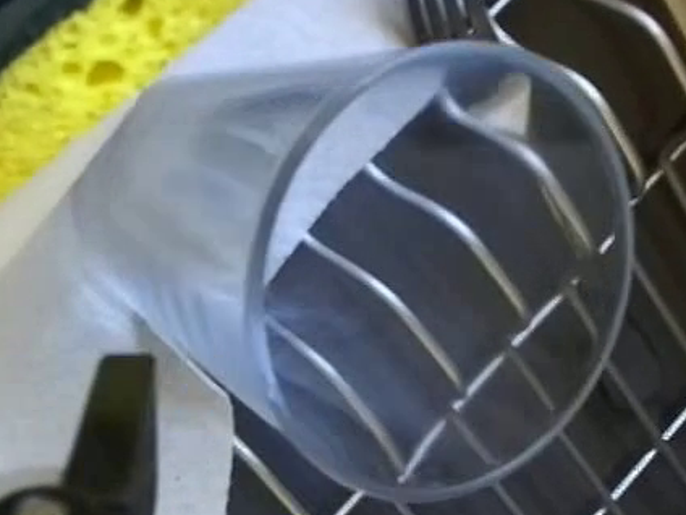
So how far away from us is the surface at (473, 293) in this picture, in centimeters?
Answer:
40.6 centimeters.
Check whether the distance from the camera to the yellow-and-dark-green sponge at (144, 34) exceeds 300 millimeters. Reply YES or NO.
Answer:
NO.
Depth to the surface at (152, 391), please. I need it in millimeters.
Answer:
144 millimeters.
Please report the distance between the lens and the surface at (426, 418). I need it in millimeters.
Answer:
404 millimeters.
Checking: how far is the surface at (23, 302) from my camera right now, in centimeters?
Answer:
23.1 centimeters.
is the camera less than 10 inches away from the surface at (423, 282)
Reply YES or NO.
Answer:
NO.
